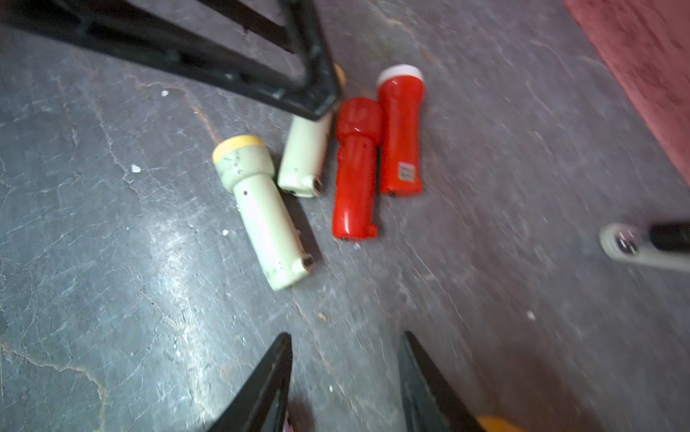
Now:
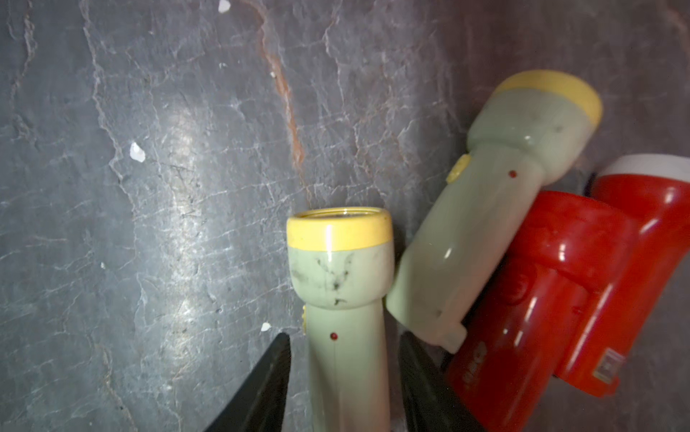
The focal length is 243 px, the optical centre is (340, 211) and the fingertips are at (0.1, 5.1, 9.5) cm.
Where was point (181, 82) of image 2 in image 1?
[151, 131]
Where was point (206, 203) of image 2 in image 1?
[177, 180]
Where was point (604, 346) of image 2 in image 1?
[397, 162]
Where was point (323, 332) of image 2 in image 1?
[240, 193]
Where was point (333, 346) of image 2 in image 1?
[247, 198]
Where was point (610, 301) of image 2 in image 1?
[390, 141]
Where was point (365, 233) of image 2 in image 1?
[242, 140]
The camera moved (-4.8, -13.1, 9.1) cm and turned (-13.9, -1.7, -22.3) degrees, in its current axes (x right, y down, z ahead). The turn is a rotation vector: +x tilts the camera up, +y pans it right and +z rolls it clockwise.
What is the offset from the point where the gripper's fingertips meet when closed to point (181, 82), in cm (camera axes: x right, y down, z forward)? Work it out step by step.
Same point in image 1: (151, 131)
Lens distortion: small
With the camera's turn undone = (151, 131) rotated by (13.9, 1.7, 22.3) degrees = (196, -16)
Shift in y = -16 − 82 = -98 px
Pixels from centre = -16 − 211 = -227 px
Depth = (focal length × move down − pixels from centre × move ahead) ÷ shift = (243 × (-13.1) − (-227) × 9.1) ÷ (-98) = (-3183.3 − (-2065.7)) ÷ (-98) = -1117.6 ÷ (-98) = 11.4 cm
Right of the camera ≈ -7.5 cm
Down from the camera ≈ -5.6 cm
From the fingertips = (right, down, depth) − fingertips = (-7.5, -5.6, 11.4) − (0.1, 5.1, 9.5) = (-7.6, -10.7, 1.9) cm
If I closed now, would that point be between the fingertips? no
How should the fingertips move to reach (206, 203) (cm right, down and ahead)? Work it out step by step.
Same point in image 1: (177, 180)
Lens distortion: small
With the camera's turn undone = (177, 180) rotated by (13.9, 1.7, 22.3) degrees = (210, 55)
Shift in y = 55 − 203 = -148 px
Pixels from centre = 55 − 211 = -156 px
Depth = (focal length × move down − pixels from centre × move ahead) ÷ shift = (243 × (-13.1) − (-156) × 9.1) ÷ (-148) = (-3183.3 − (-1419.6)) ÷ (-148) = -1763.7 ÷ (-148) = 11.9 cm
Right of the camera = (x − centre x) × depth ÷ focal length = (206 − 340) × 11.9 ÷ 243 = -6.6 cm
Down from the camera = (y − centre y) × depth ÷ focal length = (203 − 211) × 11.9 ÷ 243 = -0.4 cm
From the fingertips = (right, down, depth) − fingertips = (-6.6, -0.4, 11.9) − (0.1, 5.1, 9.5) = (-6.7, -5.5, 2.4) cm
If I closed now, would that point be between the fingertips? no
